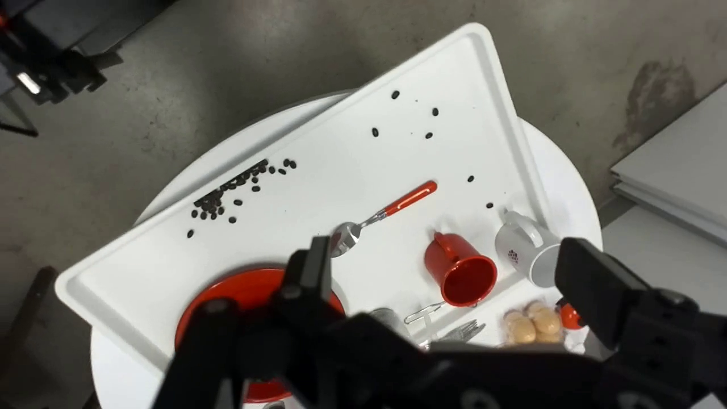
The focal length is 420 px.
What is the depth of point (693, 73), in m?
1.79
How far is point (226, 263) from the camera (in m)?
0.60
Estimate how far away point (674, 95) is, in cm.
181.1
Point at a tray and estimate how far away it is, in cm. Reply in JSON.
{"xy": [129, 288], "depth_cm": 57.9}
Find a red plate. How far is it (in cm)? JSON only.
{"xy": [251, 286], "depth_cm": 59.5}
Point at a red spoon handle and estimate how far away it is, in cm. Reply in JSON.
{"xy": [427, 188], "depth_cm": 62.3}
